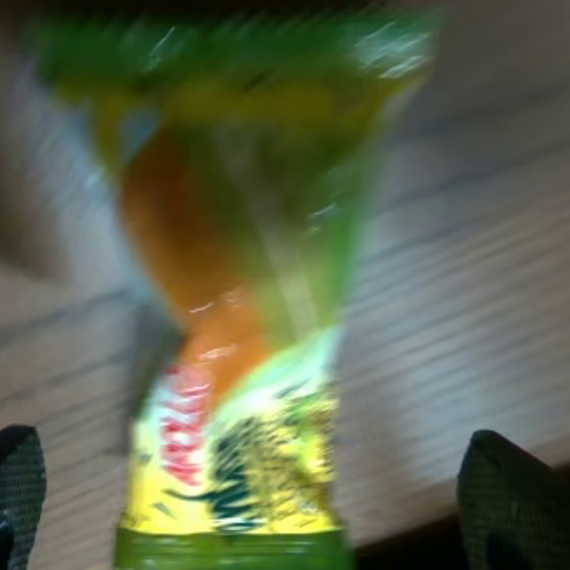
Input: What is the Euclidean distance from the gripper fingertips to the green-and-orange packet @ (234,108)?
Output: Close to 5.7 centimetres.
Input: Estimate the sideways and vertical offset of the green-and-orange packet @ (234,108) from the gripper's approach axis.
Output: Move 0.1 centimetres to the left and 5.6 centimetres up.
